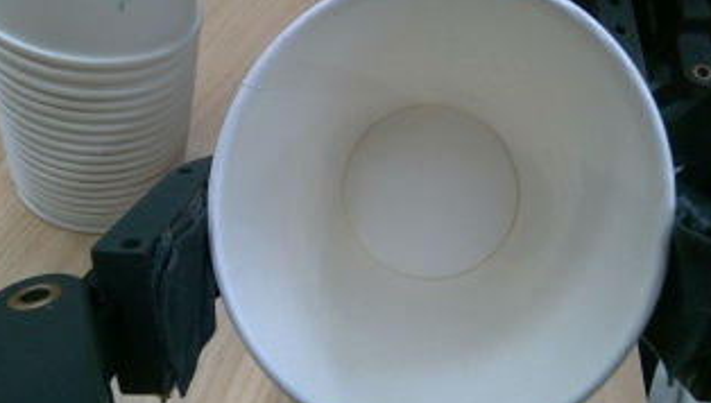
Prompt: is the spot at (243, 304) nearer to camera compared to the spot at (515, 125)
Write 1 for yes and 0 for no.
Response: 1

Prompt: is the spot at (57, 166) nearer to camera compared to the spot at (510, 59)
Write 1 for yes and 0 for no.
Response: 0

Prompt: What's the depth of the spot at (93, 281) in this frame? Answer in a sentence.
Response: It's about 7 centimetres away.

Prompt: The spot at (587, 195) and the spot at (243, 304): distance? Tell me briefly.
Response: Estimated: 6 centimetres.

